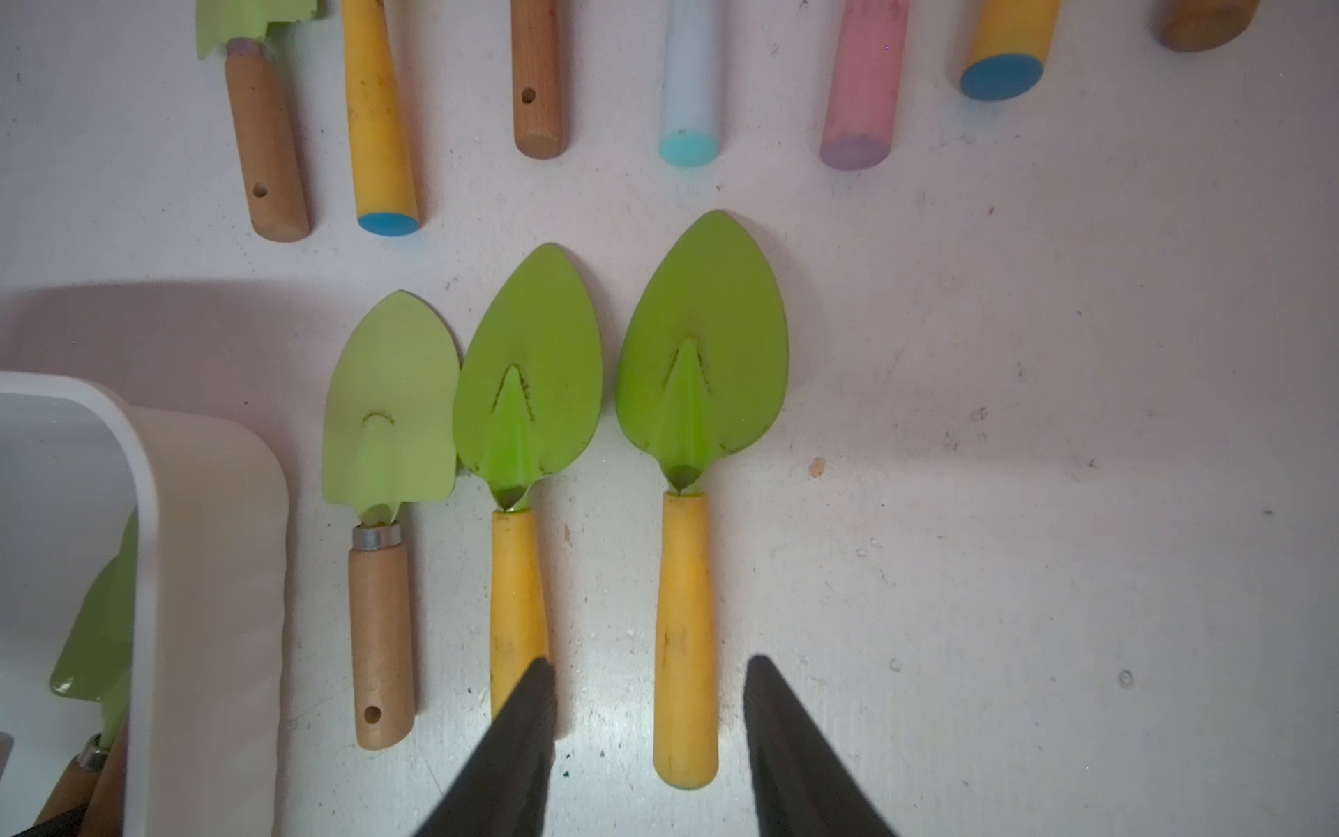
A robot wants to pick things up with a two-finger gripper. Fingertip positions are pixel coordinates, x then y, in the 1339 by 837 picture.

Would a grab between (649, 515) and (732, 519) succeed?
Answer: Yes

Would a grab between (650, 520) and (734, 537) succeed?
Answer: Yes

